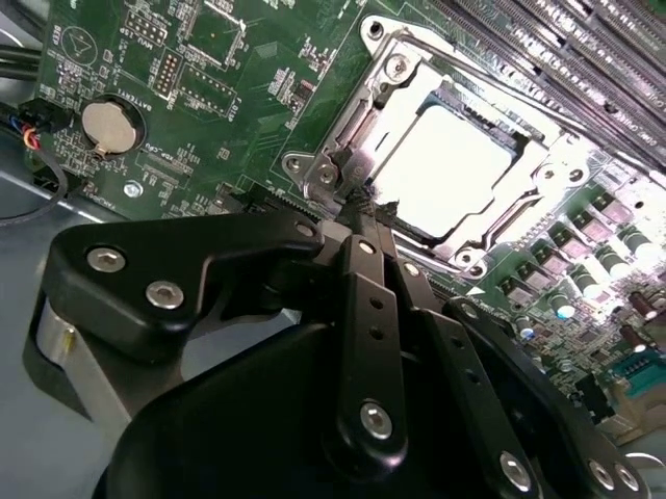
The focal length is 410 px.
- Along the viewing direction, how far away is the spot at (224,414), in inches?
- 2.4in.
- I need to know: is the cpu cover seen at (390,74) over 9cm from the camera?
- Yes.
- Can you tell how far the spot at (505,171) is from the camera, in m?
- 0.152m.
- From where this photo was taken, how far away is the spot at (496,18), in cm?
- 12.9cm.
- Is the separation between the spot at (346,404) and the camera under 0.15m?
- Yes.
